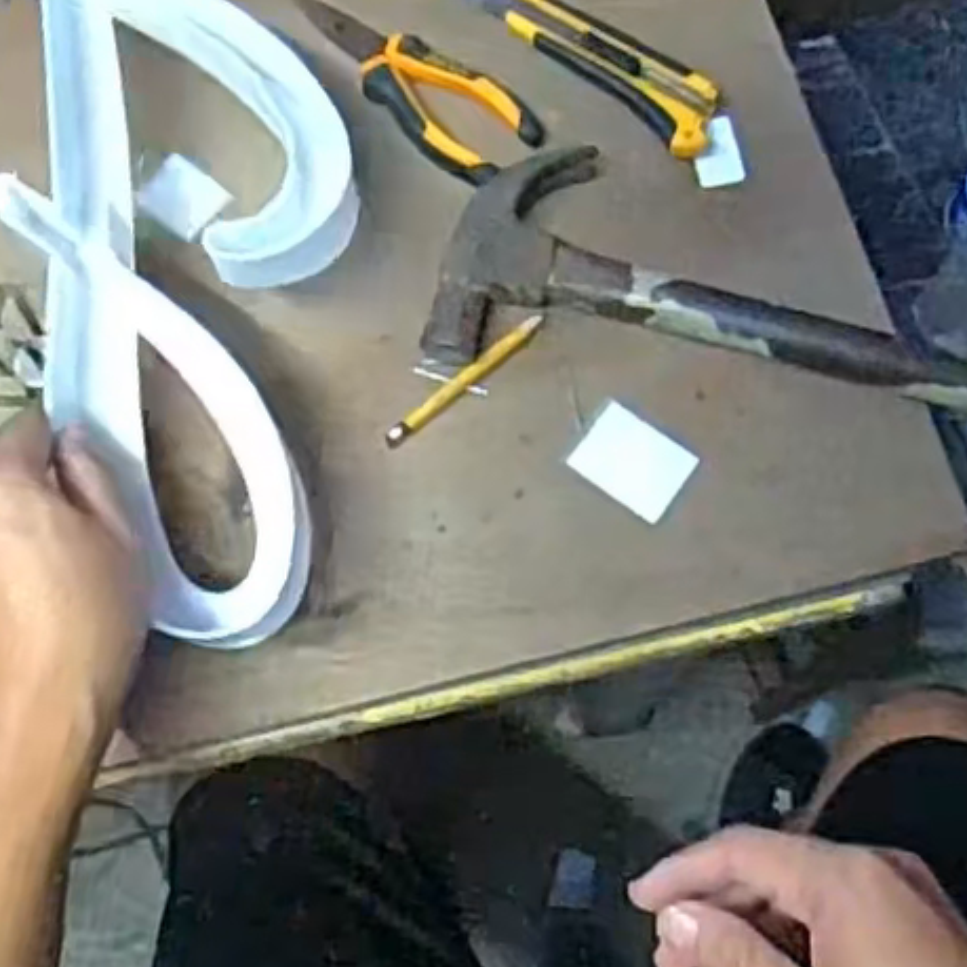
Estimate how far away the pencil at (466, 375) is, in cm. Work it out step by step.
Edges: (386, 444), (545, 319)
Actual size across the view ≈ 9.7 cm
Apparent size = √((545 − 386)² + (444 − 319)²) = 202 px
Focal length ≈ 1280 px
Depth = focal length × actual size ÷ apparent size = 1280 × 9.7 ÷ 202 = 61.5 cm
